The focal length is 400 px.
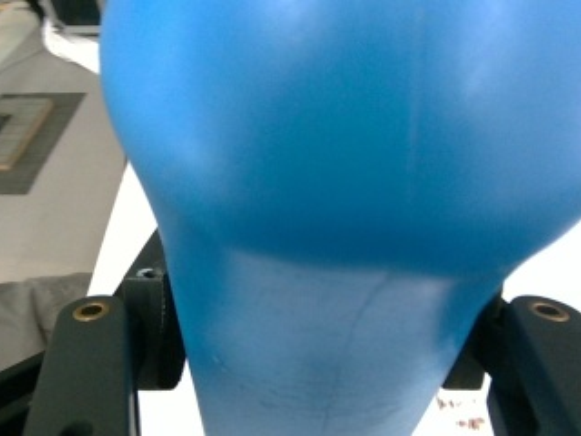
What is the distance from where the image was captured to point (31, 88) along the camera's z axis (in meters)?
1.627

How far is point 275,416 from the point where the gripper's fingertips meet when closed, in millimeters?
48

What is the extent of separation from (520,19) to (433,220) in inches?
0.80

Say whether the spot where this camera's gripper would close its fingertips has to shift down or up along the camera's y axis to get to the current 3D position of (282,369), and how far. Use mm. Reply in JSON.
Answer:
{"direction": "down", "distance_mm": 18}

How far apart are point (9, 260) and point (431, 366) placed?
1.291 m

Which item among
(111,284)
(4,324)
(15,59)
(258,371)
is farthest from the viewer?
(15,59)

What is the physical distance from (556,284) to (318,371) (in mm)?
290

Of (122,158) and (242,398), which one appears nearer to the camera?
(242,398)

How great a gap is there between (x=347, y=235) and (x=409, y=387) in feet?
0.142

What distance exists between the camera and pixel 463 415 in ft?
0.753

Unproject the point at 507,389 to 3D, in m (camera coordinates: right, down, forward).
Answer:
(0.038, 0.030, 0.072)

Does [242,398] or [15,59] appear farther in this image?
[15,59]

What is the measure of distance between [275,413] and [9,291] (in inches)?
16.49

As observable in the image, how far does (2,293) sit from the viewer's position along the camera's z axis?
1.231 feet

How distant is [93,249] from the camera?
1.089m

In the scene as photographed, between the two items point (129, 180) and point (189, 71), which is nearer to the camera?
point (189, 71)

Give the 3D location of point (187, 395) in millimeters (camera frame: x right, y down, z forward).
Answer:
(-61, 106, 230)

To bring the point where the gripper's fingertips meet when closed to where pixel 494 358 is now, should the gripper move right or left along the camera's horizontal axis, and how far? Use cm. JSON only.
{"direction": "right", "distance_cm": 3.9}

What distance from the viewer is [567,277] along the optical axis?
294 mm

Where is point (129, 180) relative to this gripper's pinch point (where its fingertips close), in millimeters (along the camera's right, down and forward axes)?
(-146, -41, 237)

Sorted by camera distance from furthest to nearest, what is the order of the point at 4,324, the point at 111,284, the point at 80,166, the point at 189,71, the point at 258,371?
1. the point at 80,166
2. the point at 4,324
3. the point at 111,284
4. the point at 258,371
5. the point at 189,71

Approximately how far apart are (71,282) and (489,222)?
450 mm

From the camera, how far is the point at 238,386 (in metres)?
0.072

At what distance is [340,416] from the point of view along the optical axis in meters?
0.076

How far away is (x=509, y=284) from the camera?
0.949 feet

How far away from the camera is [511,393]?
71 millimetres

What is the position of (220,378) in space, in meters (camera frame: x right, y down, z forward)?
(-0.013, 0.030, 0.073)
